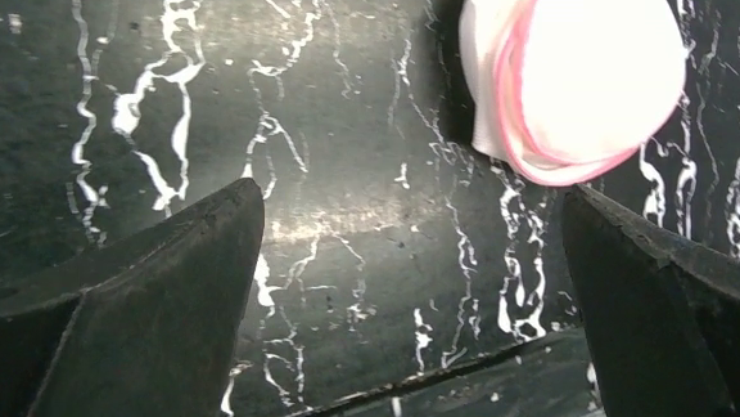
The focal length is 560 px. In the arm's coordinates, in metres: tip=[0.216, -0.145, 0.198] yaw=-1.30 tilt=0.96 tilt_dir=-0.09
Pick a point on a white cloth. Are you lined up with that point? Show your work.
White cloth: pixel (571, 41)
Going straight down, the gripper lands at: (268, 156)
Gap right in the picture ≈ 0.157 m
Gap up in the picture ≈ 0.066 m
Picture right, in the arm's axes = (cos(yaw), sin(yaw)) = (cos(-1.30), sin(-1.30)) = (0.267, -0.964)
Picture up, in the arm's axes = (-sin(yaw), cos(yaw)) = (0.964, 0.267)
Move = gap right * picture right + gap up * picture up = 0.157 * (0.267, -0.964) + 0.066 * (0.964, 0.267) = (0.106, -0.134) m
Target = tip + move = (0.216, -0.145) + (0.106, -0.134) = (0.322, -0.279) m
Distance to move = sqrt(0.106^2 + (-0.134)^2) = 0.171 m
Lined up (within 0.02 m)? 0.171 >= 0.02, so no
